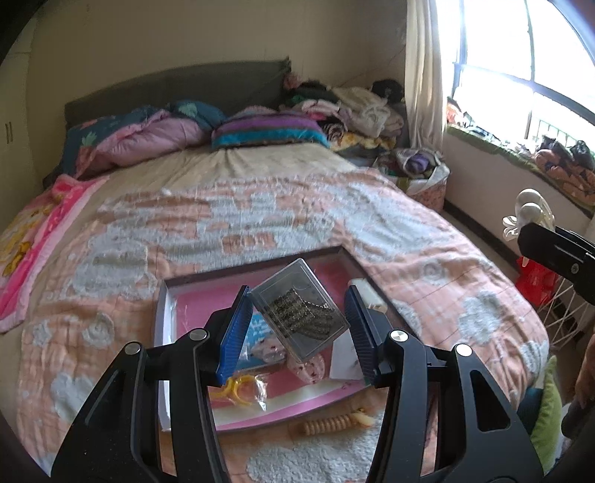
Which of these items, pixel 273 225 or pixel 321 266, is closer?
pixel 321 266

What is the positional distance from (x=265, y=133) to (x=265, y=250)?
85.1 cm

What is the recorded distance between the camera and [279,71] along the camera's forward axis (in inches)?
64.24

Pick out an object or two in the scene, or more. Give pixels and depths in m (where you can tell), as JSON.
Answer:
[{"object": "clear plastic box", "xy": [299, 310]}, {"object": "pink-lined tray", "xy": [165, 323], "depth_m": 0.256}, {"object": "yellow ring", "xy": [237, 386]}, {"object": "ridged beige clip", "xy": [328, 424], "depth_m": 0.178}]

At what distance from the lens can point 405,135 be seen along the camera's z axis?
1591mm

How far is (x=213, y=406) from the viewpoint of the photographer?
7.39 inches

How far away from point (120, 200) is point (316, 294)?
763 millimetres

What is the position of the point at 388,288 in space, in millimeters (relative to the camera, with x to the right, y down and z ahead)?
(148, 85, 344)

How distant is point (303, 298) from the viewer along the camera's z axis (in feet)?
0.330

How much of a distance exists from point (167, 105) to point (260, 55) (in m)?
1.133

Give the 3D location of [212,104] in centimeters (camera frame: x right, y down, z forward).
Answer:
(-68.8, -108.0, 156.5)

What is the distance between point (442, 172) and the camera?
1.277m

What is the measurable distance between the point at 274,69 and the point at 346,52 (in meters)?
0.829

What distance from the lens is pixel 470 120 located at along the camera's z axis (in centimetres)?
137.3

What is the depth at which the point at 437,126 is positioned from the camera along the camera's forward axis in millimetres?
1392

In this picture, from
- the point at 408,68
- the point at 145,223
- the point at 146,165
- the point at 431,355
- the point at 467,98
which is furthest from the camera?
the point at 467,98

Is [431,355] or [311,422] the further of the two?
[311,422]

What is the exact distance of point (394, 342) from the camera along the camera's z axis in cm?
6.9
